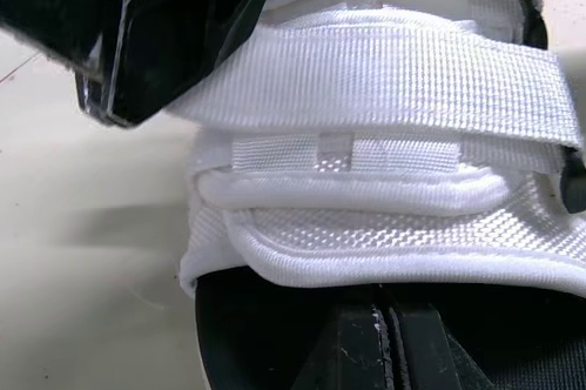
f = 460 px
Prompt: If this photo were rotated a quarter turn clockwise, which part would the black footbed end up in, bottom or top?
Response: bottom

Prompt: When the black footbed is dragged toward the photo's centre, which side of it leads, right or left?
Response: left

